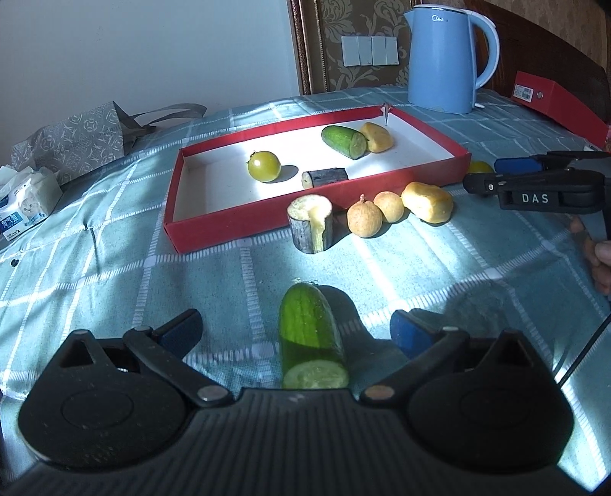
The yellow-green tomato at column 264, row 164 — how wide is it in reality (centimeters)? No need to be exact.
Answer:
4
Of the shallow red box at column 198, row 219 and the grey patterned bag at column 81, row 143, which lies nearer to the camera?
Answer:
shallow red box
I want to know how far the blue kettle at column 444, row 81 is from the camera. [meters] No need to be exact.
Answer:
0.44
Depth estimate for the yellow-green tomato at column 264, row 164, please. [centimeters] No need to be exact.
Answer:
29
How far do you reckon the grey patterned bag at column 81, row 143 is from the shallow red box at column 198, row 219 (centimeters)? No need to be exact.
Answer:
44
